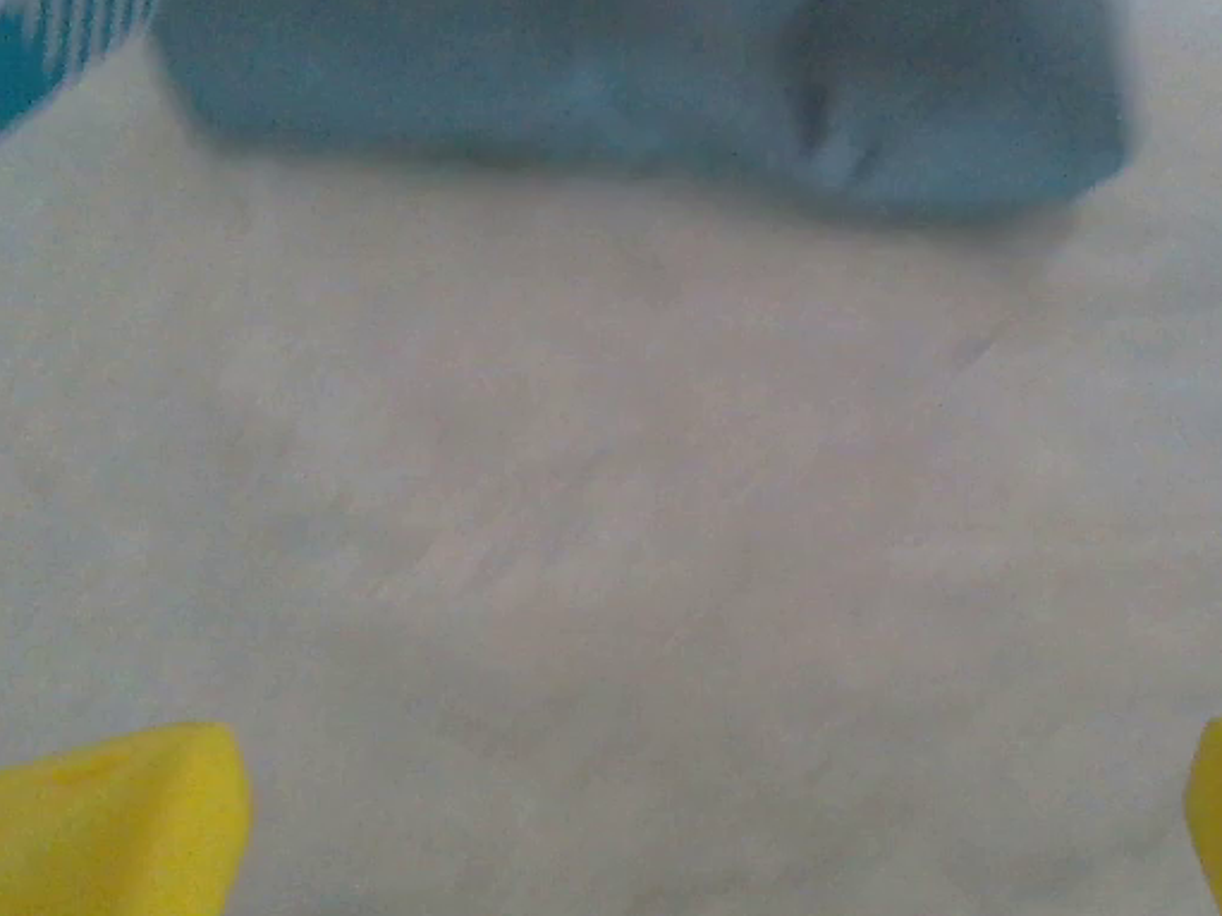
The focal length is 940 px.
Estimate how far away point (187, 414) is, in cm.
19.2
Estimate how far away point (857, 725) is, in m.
0.15
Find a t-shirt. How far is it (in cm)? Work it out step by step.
Pixel: (651, 44)
Endpoints: (154, 32), (1117, 32)
Size in the image = 1117 - 154 = 963 px
Physical size ≈ 22.9 cm
Depth = focal length × physical size / size in the image = 940 × 22.9 / 963 = 22.4 cm
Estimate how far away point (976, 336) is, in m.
0.21
